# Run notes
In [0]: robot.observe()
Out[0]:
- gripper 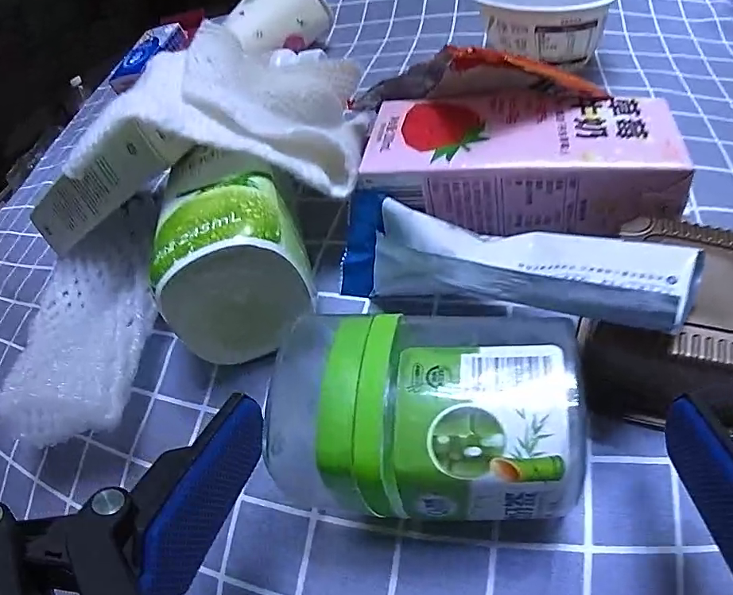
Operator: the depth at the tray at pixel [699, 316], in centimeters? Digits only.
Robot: 11.2
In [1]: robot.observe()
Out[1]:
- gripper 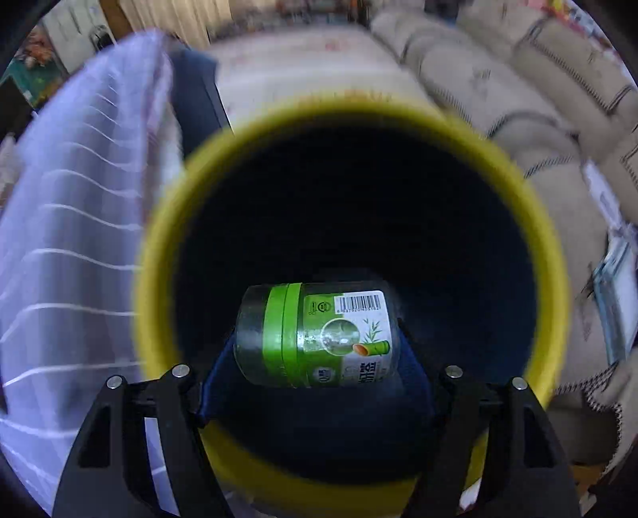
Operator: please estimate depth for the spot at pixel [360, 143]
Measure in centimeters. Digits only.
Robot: 16.5
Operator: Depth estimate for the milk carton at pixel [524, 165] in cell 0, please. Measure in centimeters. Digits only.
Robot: 15.5
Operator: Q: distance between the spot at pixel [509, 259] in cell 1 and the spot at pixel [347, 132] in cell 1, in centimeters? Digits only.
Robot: 14.5
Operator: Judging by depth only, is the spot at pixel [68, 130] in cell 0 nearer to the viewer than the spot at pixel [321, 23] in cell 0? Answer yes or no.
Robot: no
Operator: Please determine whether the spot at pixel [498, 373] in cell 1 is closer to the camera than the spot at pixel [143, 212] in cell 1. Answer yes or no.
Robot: yes
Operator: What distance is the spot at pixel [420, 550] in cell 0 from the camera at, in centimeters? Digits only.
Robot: 12.1
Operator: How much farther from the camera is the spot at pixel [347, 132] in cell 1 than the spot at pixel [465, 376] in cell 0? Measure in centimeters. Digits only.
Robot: 5.8
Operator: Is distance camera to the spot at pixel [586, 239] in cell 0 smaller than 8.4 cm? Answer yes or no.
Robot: no
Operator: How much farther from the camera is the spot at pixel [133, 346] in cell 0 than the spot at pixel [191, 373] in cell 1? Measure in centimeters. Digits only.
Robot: 9.6
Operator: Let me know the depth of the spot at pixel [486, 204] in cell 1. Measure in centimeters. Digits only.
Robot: 14.3
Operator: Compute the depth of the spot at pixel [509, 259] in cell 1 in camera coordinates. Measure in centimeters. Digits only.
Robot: 13.1
